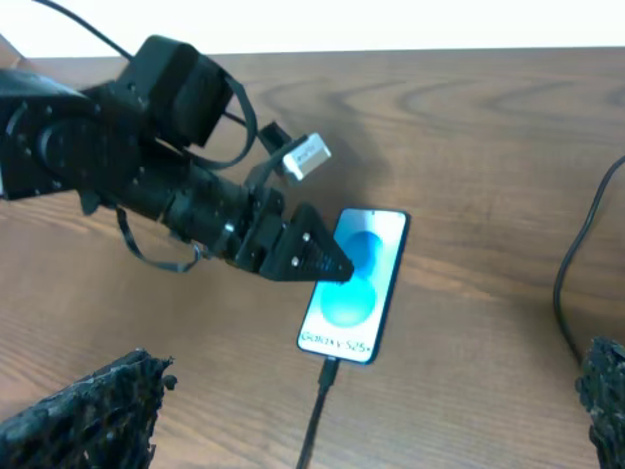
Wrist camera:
Distance from the claw tips to the phone at pixel (343, 326) is estimated at twelve inches.
